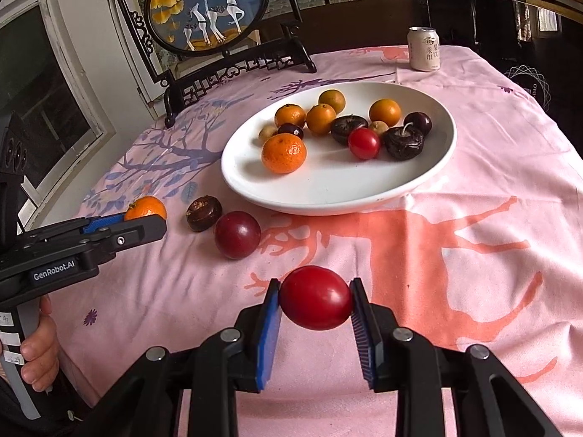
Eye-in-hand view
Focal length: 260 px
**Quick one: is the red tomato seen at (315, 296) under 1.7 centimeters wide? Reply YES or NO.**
NO.

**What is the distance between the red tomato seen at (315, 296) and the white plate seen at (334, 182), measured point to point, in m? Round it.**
Approximately 0.16 meters.

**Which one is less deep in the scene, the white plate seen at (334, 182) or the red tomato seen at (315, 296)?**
the red tomato

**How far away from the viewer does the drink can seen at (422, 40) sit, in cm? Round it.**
The drink can seen at (422, 40) sits about 37 centimeters away.

